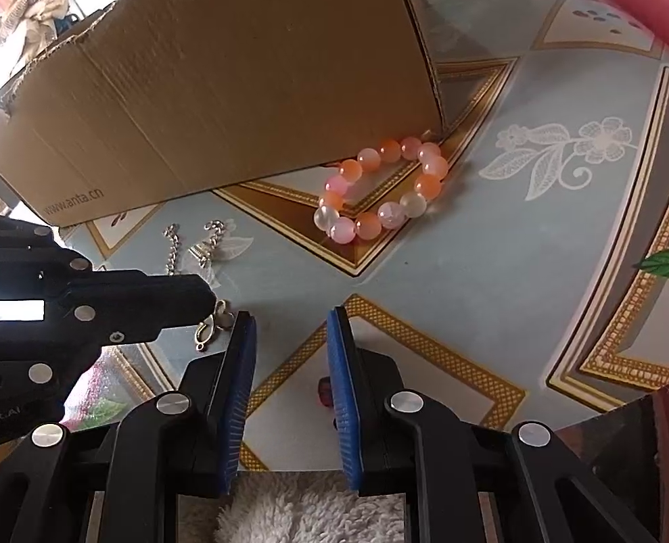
Question: Depth of the spot at pixel <122, 264> minus depth of the small gold butterfly pendant seen at <216, 320>?
Answer: Roughly 51 millimetres

Question: Estimate the camera's range to the spot at pixel <566, 435>.
Answer: Roughly 86 millimetres

Question: Need depth of the spot at pixel <418, 200> from the camera.
Answer: Roughly 148 millimetres

Question: Order the spot at pixel <331, 452> and the spot at pixel <500, 80> by distance to the camera: which is closest?
Answer: The spot at pixel <331, 452>

Question: Estimate the distance from the camera to the spot at pixel <136, 194>.
Answer: Roughly 227 millimetres

Question: Give me the depth of the spot at pixel <617, 160>.
Answer: Roughly 109 millimetres

